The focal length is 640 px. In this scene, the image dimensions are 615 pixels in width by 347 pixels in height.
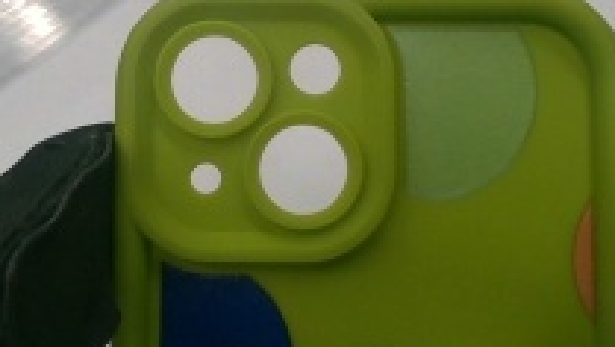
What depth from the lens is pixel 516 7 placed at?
8.6 cm

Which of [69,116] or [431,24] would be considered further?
[69,116]

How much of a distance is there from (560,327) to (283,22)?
56 millimetres

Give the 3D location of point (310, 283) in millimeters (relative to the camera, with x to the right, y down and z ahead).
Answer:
(0, 15, 90)

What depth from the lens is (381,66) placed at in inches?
3.39

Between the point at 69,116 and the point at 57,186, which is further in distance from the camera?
the point at 69,116

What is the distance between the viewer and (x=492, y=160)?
0.09m

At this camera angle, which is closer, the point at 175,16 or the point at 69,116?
the point at 175,16

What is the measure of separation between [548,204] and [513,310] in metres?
0.01

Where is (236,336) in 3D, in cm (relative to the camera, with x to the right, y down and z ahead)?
(-1.0, 2.2, 9.1)

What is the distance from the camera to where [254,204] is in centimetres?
8.8

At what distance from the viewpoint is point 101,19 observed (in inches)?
13.95

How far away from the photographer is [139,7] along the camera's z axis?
358 mm

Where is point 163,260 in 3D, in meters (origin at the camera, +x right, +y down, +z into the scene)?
(-0.020, 0.012, 0.091)

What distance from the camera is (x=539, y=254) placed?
0.09 m

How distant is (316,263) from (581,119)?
0.04 m

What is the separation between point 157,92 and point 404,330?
0.05 m

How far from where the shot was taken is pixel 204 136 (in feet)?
0.29

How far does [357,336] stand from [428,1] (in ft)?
0.15

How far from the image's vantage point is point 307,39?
8.9 centimetres

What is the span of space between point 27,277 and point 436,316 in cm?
5.2
